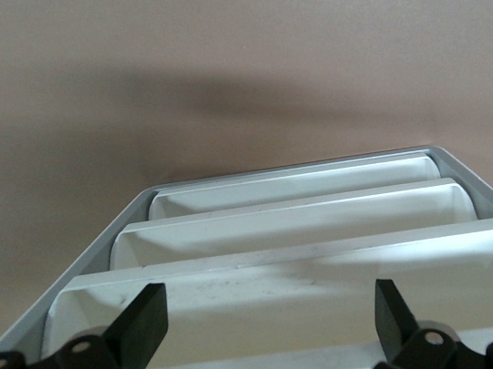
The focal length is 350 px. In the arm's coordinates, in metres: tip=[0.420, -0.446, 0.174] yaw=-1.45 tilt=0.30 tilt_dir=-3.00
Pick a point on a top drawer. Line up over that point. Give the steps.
Top drawer: pixel (301, 292)
Where the gripper would land: (274, 257)
Gap right in the picture ≈ 0.014 m
Gap up in the picture ≈ -0.021 m
Picture right, in the arm's axes = (cos(yaw), sin(yaw)) = (cos(-1.45), sin(-1.45)) = (0.121, -0.993)
Picture up, in the arm's axes = (-sin(yaw), cos(yaw)) = (0.993, 0.121)
Move = gap right · picture right + gap up · picture up = 0.014 · (0.121, -0.993) + (-0.021) · (0.993, 0.121) = (-0.019, -0.016) m
Target = tip + move = (0.420, -0.446) + (-0.019, -0.016) = (0.401, -0.462) m
Length of the move = √((-0.019)² + (-0.016)²) = 0.025 m
Lined up before the move (within 0.02 m)? 0.025 ≥ 0.02, so no
